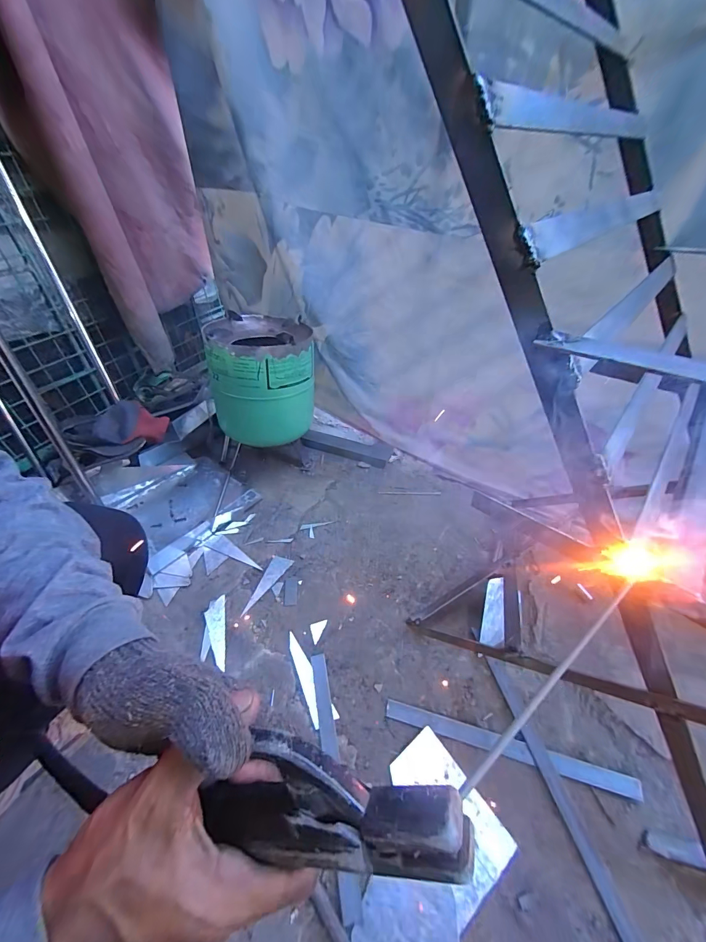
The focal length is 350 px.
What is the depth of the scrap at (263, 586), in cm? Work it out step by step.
Edges: (288, 558), (240, 616)
Actual size ≈ 15.4 cm
Size in pixels = √((288 - 240)² + (616 - 558)²) = 75 px
Distance from the camera = focal length × actual size / size in pixels = 350 × 15.4 / 75 = 71.9 cm
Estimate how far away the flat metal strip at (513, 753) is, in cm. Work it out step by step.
Edges: (386, 705), (643, 792)
Actual size ≈ 40.5 cm
Size in pixels = √((643 - 386)² + (792 - 705)²) = 271 px
Distance from the camera = focal length × actual size / size in pixels = 350 × 40.5 / 271 = 52.3 cm
